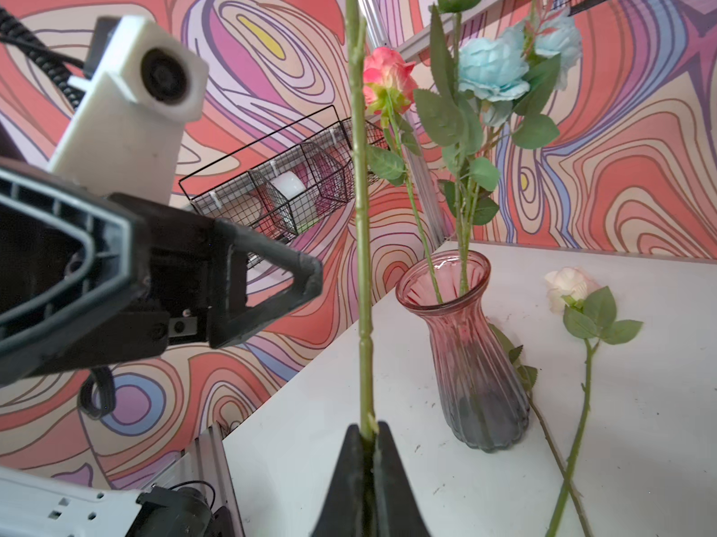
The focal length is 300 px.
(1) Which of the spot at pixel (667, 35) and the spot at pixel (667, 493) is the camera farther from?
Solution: The spot at pixel (667, 35).
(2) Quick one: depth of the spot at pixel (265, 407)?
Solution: About 61.0 cm.
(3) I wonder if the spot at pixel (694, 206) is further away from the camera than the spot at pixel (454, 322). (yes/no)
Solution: Yes.
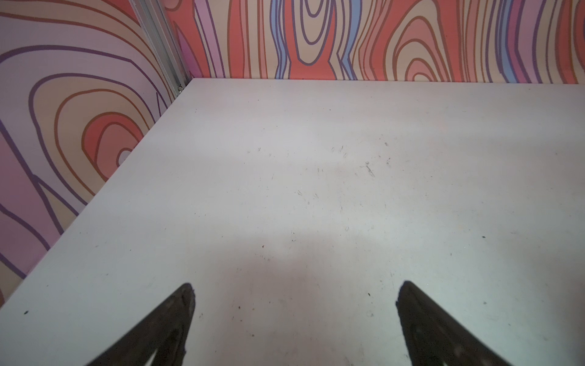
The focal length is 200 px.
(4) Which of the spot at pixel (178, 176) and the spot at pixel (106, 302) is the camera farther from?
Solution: The spot at pixel (178, 176).
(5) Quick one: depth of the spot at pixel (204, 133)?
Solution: About 29.2 cm.
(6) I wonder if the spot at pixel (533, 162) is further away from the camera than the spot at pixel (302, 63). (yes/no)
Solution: No.
